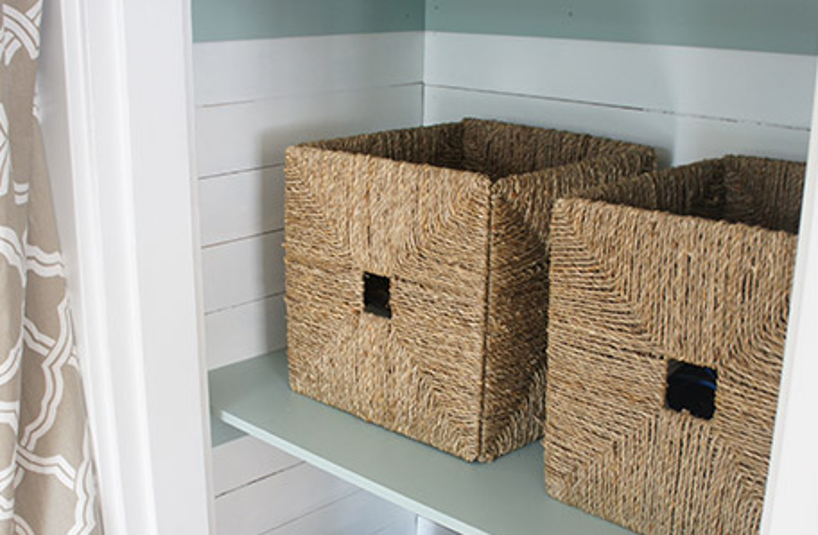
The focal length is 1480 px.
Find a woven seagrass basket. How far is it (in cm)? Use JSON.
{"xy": [433, 275], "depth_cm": 177.4}
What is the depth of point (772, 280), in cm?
150.0
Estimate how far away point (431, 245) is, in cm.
176.5
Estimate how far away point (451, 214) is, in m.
1.733
